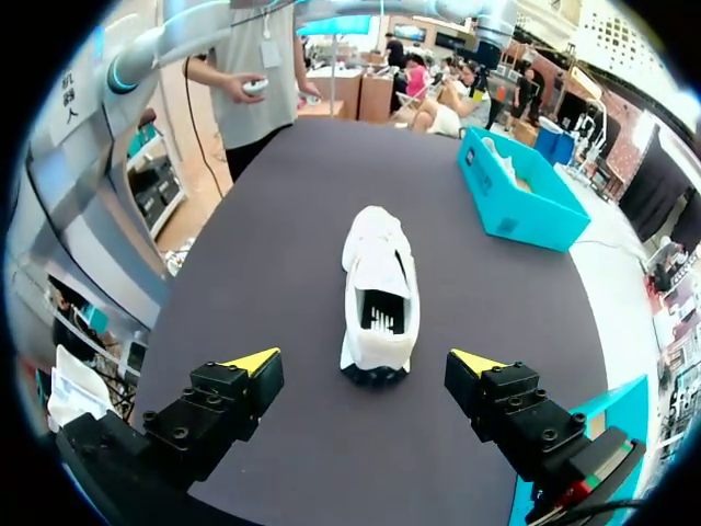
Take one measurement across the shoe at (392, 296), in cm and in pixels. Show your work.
True size ~ 8.9 cm
Edges: (345, 295), (419, 297)
Size in pixels = sqrt((419 - 345)**2 + (297 - 295)**2) = 74 px
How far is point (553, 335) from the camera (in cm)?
33.6
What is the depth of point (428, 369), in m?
0.30
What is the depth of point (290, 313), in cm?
33.6
